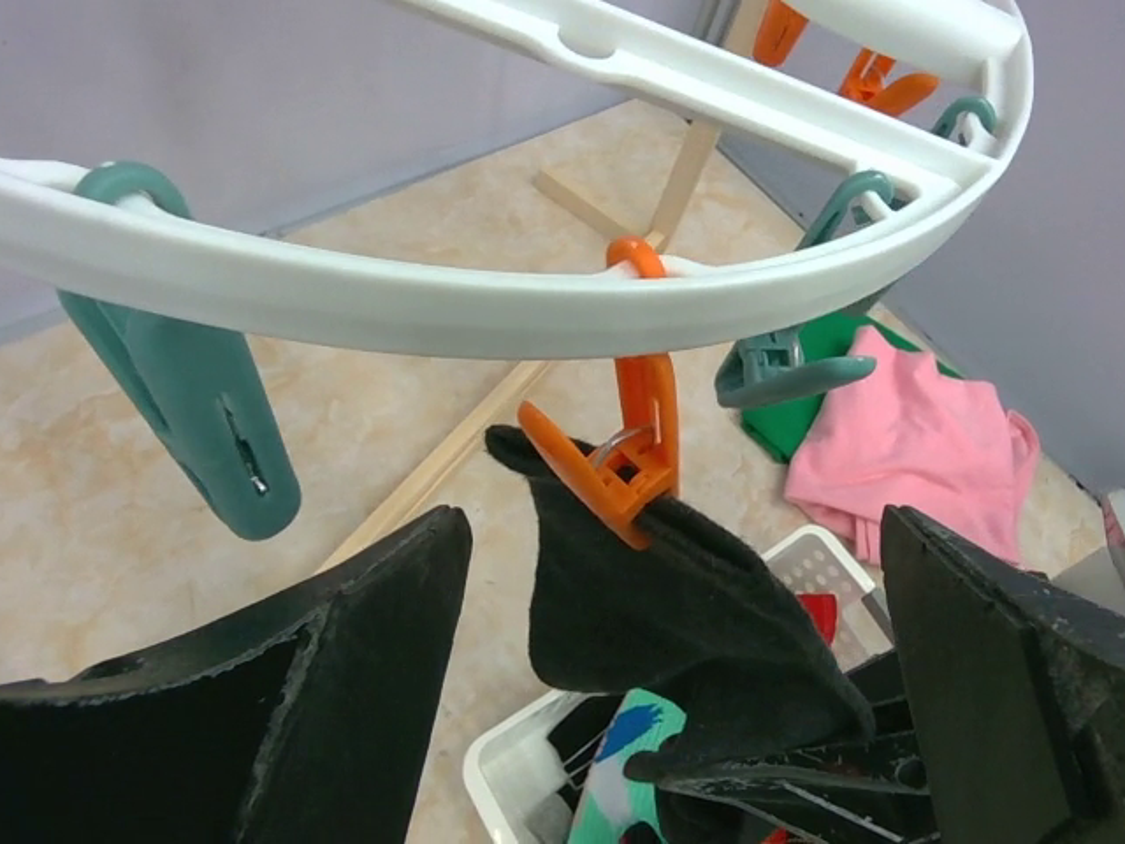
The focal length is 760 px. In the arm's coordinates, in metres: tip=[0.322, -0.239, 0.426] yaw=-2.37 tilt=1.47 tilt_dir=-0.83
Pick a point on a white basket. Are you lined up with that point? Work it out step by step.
White basket: at (512, 763)
Where the gripper would land, going straight down: (560, 686)
Error right in the picture ≈ 0.015 m, after correcting for the viewing angle (in raw pixels, the point is left of the landing spot)
Error up in the picture ≈ 0.022 m, after correcting for the viewing angle (in raw pixels, the point is below the landing spot)
Picture right, in the arm's axes = (cos(yaw), sin(yaw)) = (cos(-2.37), sin(-2.37)) = (-0.717, -0.697)
Picture up, in the arm's axes = (-sin(yaw), cos(yaw)) = (0.697, -0.717)
Move = error right × picture right + error up × picture up = 0.015 × (-0.717, -0.697) + 0.022 × (0.697, -0.717) = (0.005, -0.026) m
New position = tip + move = (0.322, -0.239) + (0.005, -0.026) = (0.327, -0.265) m
Distance to move = √(0.005² + (-0.026)²) = 0.026 m
Lined up (within 0.02 m)? 0.026 ≥ 0.02, so no
